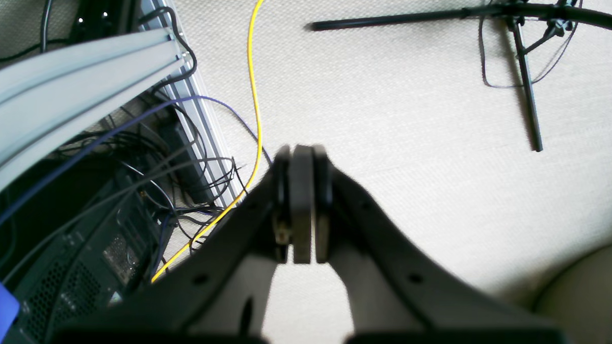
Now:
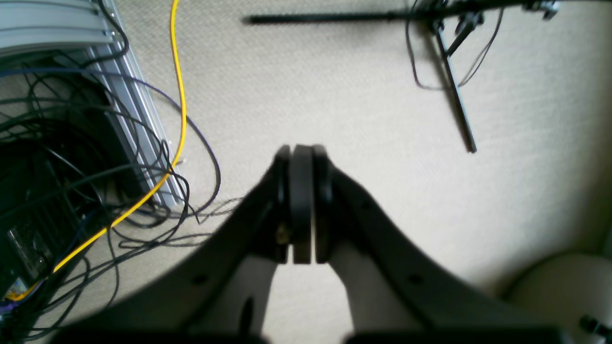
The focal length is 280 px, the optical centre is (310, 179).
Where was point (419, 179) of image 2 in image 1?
[474, 178]
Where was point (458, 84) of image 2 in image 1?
[532, 81]
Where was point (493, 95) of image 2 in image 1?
[568, 91]
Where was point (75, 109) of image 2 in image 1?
[145, 122]
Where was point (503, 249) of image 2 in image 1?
[554, 244]
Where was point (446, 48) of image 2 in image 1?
[524, 45]
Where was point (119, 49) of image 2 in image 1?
[188, 68]
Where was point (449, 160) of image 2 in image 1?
[509, 159]
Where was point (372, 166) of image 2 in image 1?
[426, 167]
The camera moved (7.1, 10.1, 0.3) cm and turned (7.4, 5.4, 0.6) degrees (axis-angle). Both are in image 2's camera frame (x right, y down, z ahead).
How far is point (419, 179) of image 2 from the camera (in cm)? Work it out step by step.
Same point in image 1: (474, 178)
Lens distortion: small
Without the rotation = (474, 178) rotated by (-7.4, -5.4, -0.6) degrees = (441, 212)
Parallax in y = 212 − 179 = 33 px
Pixels from centre = 212 − 179 = 33 px
Depth = (focal length × move down − pixels from centre × move ahead) ÷ parallax = (280 × 10.1 − 33 × 0.3) ÷ 33 = (2828 − 9.9) ÷ 33 = 2818.1 ÷ 33 = 85.4 cm
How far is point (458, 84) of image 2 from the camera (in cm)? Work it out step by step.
Same point in image 1: (532, 81)
Lens distortion: small
Without the rotation = (532, 81) rotated by (-7.4, -5.4, -0.6) degrees = (485, 123)
Parallax in y = 123 − 84 = 39 px
Pixels from centre = 123 − 179 = -56 px
Depth = (focal length × move down − pixels from centre × move ahead) ÷ parallax = (280 × 10.1 − (-56) × 0.3) ÷ 39 = (2828 − (-16.8)) ÷ 39 = 2844.8 ÷ 39 = 72.9 cm
